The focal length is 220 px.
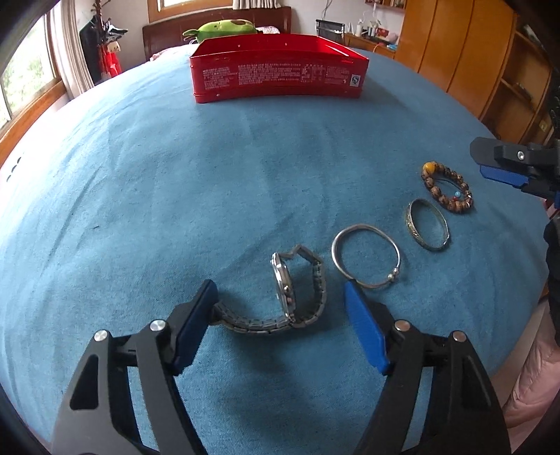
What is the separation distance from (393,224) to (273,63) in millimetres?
232

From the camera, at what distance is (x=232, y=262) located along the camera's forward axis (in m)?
0.13

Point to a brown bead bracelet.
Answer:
[447,189]

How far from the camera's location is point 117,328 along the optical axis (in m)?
0.10

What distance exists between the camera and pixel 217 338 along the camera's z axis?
10.3 centimetres

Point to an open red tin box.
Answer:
[278, 68]

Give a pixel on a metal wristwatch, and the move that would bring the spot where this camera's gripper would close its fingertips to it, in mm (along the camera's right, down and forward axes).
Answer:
(283, 294), offset (1, -4, -30)

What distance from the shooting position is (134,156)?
0.573 ft

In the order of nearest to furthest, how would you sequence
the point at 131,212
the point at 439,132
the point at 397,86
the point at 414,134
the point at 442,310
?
1. the point at 442,310
2. the point at 131,212
3. the point at 414,134
4. the point at 439,132
5. the point at 397,86

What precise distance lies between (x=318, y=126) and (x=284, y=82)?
0.312ft

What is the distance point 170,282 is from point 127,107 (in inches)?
12.93

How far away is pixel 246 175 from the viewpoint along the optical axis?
16.5cm

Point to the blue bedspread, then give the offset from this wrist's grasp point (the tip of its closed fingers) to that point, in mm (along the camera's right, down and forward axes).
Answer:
(175, 193), offset (-82, -64, 22)

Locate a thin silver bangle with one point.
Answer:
(365, 260)

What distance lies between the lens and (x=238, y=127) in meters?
0.20

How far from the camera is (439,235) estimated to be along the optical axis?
0.15m

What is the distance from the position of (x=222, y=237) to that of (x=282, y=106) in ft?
0.61

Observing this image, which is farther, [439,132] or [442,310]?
[439,132]

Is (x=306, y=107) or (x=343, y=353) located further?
(x=306, y=107)

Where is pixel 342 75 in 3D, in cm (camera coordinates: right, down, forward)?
(8.6, -21.6, 23.4)

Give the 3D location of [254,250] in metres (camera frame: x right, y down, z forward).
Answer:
(-0.016, 0.012, 0.132)

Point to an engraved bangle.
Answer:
(426, 224)

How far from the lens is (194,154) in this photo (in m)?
0.18
